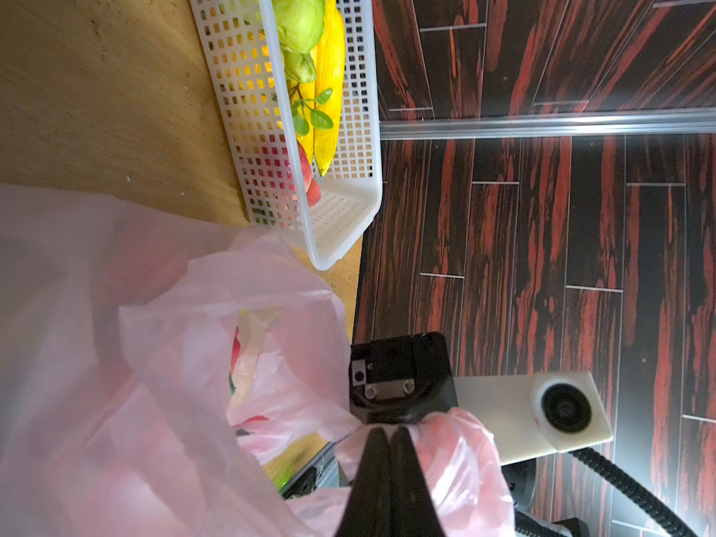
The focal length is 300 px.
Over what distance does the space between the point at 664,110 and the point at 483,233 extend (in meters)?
0.43

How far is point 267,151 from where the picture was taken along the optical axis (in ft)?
1.00

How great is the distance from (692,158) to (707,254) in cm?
19.8

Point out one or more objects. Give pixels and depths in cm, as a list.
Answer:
- white perforated basket (347, 218): 45.7 cm

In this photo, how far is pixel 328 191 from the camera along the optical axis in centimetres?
52.1

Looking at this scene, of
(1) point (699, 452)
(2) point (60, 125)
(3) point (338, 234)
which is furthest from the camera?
(1) point (699, 452)

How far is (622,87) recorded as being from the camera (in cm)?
54.3

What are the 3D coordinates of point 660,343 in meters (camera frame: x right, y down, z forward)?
(0.629, 0.146, 0.566)

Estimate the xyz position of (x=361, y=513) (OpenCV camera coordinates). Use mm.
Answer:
(1, 46, 60)

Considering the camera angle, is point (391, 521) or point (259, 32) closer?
point (391, 521)

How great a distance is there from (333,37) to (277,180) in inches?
7.87

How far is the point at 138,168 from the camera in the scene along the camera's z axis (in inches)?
10.35

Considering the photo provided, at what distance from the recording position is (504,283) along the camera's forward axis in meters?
0.68

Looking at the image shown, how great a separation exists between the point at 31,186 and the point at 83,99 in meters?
0.07

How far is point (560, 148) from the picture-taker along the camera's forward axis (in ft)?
2.21

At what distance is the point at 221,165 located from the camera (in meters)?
0.34

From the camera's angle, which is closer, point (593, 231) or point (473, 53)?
point (473, 53)

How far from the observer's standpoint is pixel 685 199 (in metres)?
0.58
